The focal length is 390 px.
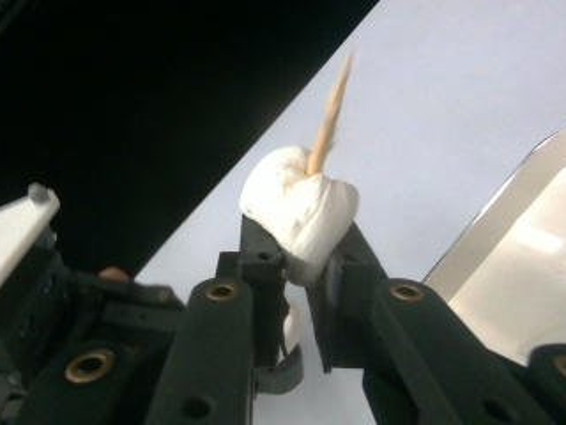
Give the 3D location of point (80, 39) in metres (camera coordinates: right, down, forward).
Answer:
(-0.444, -0.379, 0.806)

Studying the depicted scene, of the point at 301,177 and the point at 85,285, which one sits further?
the point at 85,285

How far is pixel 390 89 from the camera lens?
352 millimetres

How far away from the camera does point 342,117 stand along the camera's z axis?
0.376 metres

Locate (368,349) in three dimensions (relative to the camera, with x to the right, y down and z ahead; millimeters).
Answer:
(17, 28, 80)

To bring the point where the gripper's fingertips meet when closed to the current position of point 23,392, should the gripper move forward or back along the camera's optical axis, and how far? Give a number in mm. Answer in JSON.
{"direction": "forward", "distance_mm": 28}

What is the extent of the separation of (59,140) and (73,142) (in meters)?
0.031

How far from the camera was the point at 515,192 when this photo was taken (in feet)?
0.681

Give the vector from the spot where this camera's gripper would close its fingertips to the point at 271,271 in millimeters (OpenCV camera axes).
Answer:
(-3, 6, -31)

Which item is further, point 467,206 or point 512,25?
point 512,25

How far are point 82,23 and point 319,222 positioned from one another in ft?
3.049

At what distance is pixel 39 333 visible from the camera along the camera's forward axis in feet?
0.455

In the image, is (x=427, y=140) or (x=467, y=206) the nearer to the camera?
(x=467, y=206)

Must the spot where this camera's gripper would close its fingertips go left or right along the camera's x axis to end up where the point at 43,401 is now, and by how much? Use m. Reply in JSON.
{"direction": "left", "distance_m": 0.032}

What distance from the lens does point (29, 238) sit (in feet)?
0.418

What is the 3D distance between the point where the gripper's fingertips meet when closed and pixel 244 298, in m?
0.044

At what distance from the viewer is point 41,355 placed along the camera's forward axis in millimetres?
143

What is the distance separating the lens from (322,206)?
9.0 cm

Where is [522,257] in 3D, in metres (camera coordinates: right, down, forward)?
(0.118, 0.022, 0.198)

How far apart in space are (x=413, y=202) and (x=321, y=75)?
253mm

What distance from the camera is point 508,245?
20.6 cm

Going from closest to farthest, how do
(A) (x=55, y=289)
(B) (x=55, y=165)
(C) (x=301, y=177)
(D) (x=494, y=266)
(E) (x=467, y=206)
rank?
1. (C) (x=301, y=177)
2. (A) (x=55, y=289)
3. (D) (x=494, y=266)
4. (E) (x=467, y=206)
5. (B) (x=55, y=165)

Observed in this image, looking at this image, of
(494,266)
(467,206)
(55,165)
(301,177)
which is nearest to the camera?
(301,177)

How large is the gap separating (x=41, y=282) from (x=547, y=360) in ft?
0.492

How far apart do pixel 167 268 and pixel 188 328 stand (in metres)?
0.392

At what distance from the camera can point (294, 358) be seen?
0.155 m

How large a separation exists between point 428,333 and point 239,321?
3.0 centimetres
